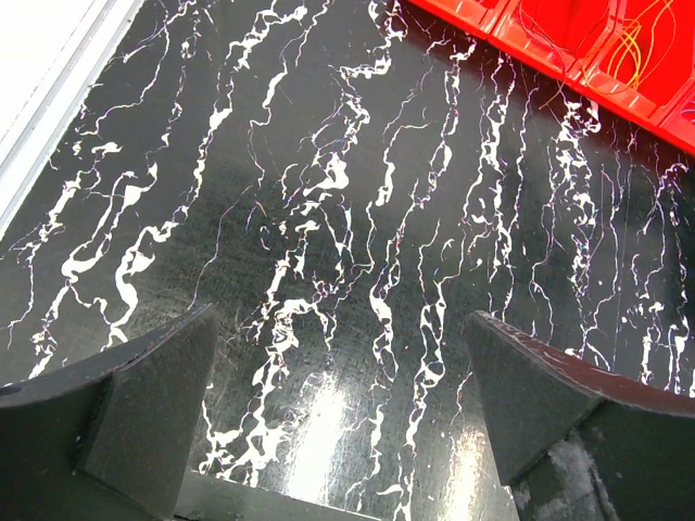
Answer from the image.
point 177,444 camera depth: 113 millimetres.
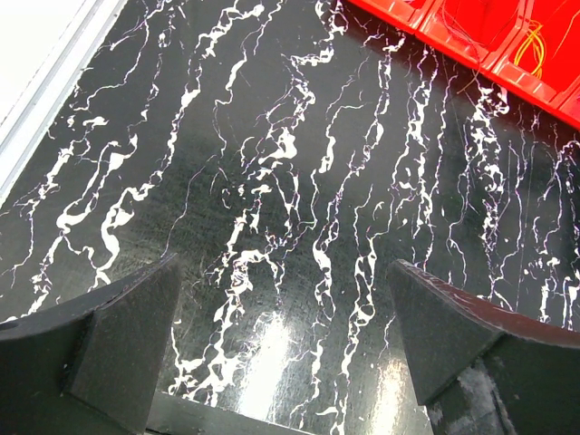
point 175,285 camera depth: 140 millimetres.
